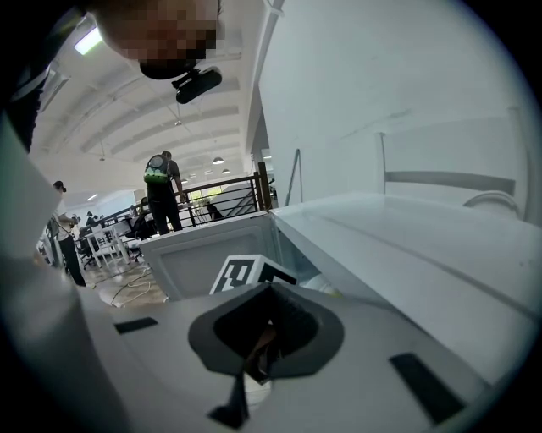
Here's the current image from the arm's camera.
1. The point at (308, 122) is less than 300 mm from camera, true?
nope
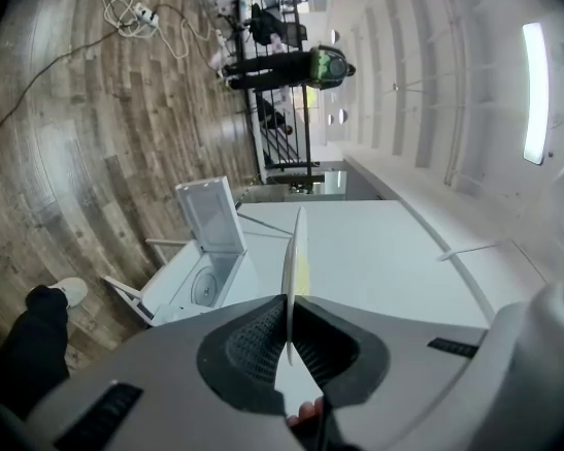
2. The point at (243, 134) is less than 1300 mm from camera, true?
nope
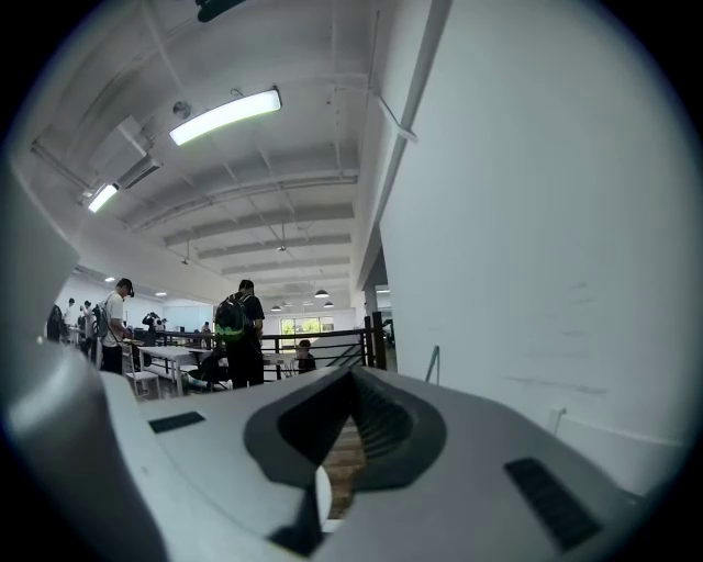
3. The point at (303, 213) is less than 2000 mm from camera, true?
nope
